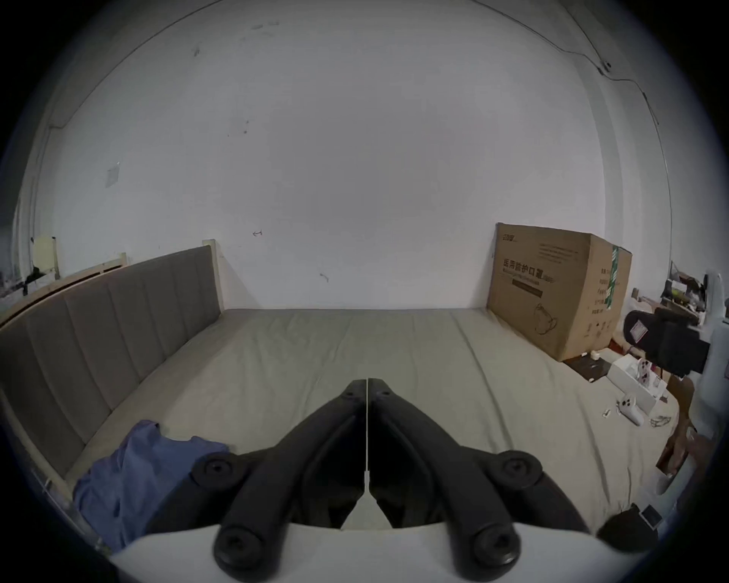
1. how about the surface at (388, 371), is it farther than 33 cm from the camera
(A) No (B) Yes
B
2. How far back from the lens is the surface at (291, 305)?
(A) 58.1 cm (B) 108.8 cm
B
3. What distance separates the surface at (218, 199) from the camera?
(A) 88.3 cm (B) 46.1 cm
A
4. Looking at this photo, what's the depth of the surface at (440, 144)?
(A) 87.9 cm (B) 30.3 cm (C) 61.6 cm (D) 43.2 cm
A
